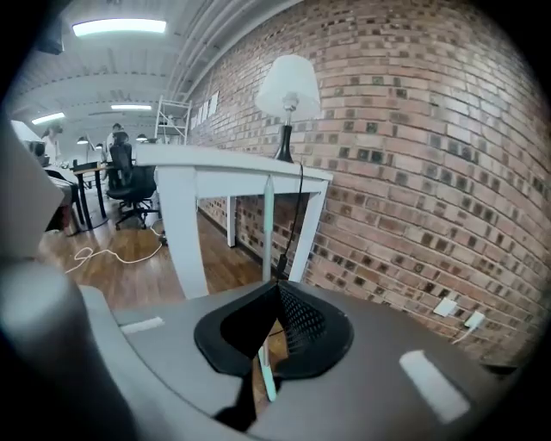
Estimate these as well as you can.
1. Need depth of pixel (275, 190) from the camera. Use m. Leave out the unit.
0.316
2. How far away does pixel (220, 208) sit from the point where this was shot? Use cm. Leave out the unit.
133.2
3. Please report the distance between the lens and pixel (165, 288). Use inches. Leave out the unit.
24.6
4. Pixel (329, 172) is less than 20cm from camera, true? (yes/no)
no
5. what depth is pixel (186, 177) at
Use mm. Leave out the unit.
163
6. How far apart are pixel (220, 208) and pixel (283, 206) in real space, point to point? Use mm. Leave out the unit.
864
